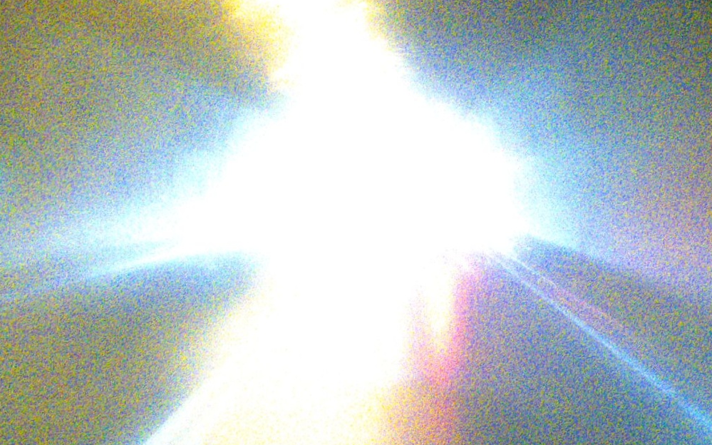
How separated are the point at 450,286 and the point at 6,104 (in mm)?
10370

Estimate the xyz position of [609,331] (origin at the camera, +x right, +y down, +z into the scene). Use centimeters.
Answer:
(270, 110, 1215)

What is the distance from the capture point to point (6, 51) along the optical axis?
18.9m

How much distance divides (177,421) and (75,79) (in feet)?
54.5

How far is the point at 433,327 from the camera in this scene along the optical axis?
82.9 feet

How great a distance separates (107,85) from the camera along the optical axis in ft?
82.5

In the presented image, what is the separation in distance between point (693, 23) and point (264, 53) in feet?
62.9

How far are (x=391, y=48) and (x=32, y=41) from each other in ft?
45.0

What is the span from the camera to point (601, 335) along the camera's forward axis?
38.5 feet

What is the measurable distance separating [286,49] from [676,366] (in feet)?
78.8

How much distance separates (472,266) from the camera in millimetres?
25407

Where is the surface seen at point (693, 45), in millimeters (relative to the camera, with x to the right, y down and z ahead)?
(4333, -2166, 14483)

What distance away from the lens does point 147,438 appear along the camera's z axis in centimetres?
680

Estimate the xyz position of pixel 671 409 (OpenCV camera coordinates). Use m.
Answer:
(2.16, 1.22, 7.77)

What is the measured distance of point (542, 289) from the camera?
57.1 feet

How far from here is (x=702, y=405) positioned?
802 cm

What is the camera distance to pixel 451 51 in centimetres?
3201

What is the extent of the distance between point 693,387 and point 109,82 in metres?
19.1
